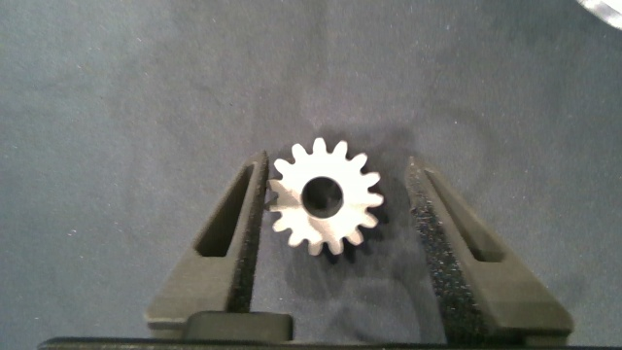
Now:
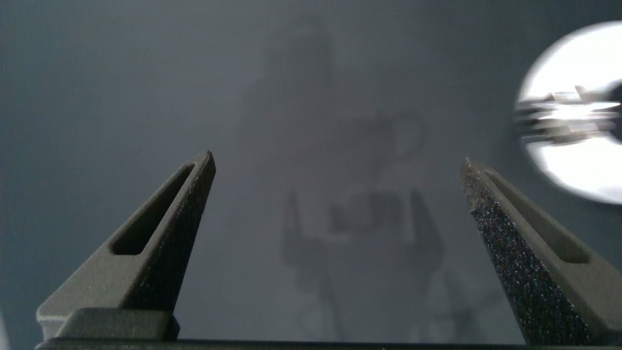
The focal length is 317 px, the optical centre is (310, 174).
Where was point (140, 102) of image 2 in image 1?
out of view
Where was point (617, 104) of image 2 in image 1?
out of view
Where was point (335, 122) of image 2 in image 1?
out of view
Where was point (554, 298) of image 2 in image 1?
on the gripper
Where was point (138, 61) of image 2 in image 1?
out of view
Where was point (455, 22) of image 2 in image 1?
out of view
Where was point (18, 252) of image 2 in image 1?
out of view
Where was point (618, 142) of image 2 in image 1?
out of view
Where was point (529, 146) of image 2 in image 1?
out of view
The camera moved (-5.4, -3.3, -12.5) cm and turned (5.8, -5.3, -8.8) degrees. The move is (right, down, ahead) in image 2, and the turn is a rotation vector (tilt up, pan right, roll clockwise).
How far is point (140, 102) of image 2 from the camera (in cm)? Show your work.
Same point in image 1: out of view, so can't triangulate
Estimated depth ≈ 29.7 cm
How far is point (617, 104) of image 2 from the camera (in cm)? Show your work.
Same point in image 1: out of view, so can't triangulate
Estimated depth ≈ 23.2 cm
